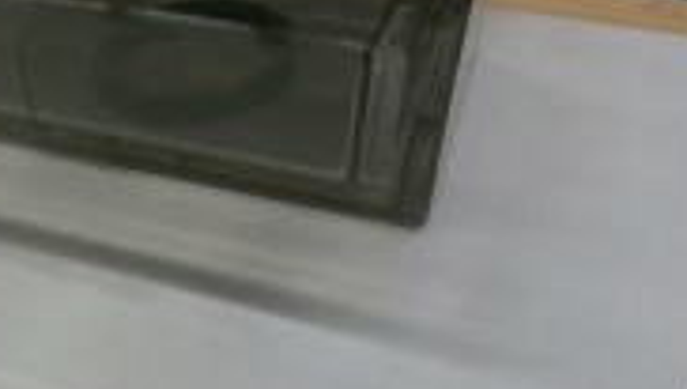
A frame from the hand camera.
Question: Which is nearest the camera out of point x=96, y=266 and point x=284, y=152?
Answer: point x=284, y=152

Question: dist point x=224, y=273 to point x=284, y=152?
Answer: ~3.4 in

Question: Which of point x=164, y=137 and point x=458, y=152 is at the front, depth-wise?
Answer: point x=164, y=137

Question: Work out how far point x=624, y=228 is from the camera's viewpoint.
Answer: ~11.0 in

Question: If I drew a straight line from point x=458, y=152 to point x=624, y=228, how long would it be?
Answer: ~2.4 in

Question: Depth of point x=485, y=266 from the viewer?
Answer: ~10.1 in

